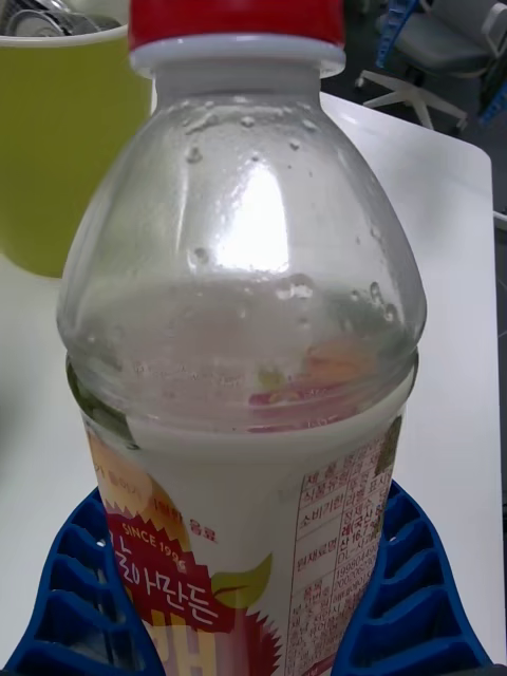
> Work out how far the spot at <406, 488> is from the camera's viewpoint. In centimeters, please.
36.8 centimeters
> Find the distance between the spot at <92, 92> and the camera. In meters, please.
0.278 meters
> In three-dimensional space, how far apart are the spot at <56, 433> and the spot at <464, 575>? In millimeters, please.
354 millimeters
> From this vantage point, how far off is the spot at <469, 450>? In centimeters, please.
39.9 centimeters
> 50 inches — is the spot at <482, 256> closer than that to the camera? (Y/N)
Y
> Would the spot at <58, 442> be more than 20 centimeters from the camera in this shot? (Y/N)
Y
